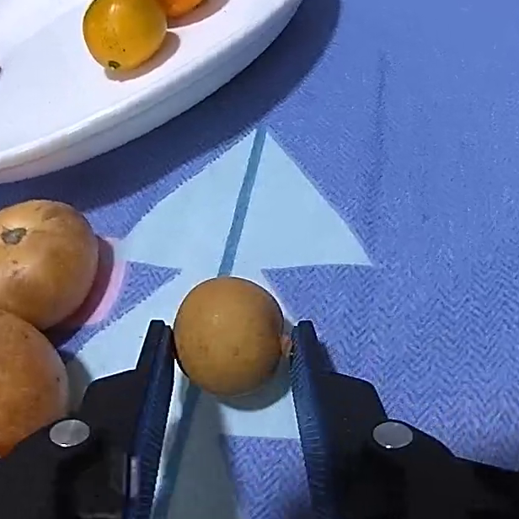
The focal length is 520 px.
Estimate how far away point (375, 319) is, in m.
0.14
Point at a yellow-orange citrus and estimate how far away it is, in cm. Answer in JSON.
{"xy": [125, 29], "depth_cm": 20.9}
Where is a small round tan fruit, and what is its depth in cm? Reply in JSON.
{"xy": [227, 339], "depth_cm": 11.3}
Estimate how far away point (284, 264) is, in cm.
15.4
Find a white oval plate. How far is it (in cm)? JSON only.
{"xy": [29, 161], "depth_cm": 16.9}
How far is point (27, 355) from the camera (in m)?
0.12
